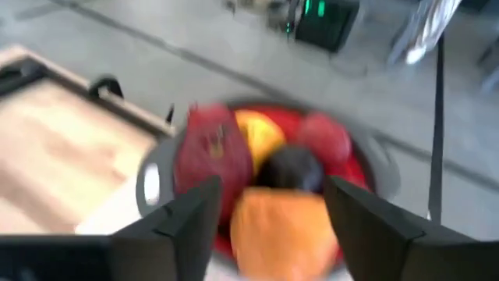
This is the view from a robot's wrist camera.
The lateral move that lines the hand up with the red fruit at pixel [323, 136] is 5.8 cm to the right.
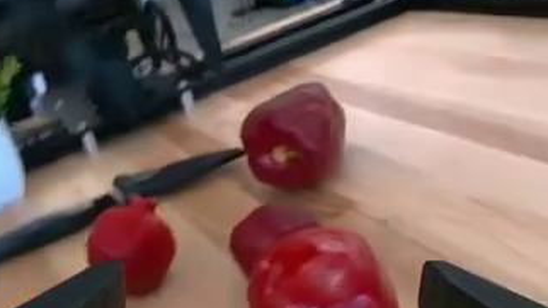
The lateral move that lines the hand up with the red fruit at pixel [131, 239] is 5.7 cm to the left.
